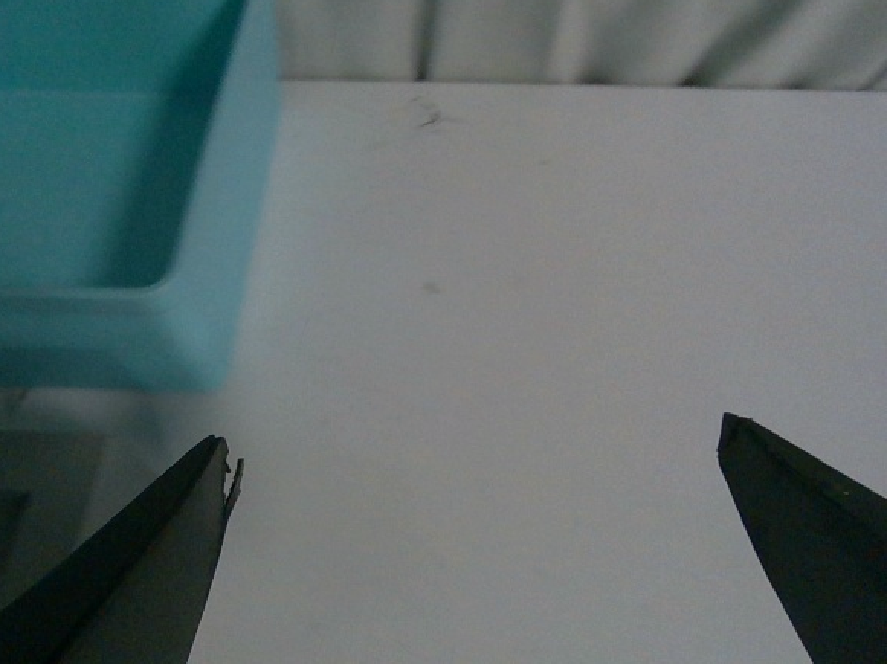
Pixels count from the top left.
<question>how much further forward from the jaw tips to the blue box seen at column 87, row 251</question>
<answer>0.242 m</answer>
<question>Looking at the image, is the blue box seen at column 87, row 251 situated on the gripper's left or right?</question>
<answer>left</answer>
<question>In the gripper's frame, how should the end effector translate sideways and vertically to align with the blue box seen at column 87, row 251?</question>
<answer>left: 0.189 m / down: 0.079 m</answer>
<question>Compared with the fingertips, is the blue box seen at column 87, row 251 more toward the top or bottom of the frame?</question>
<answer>top</answer>
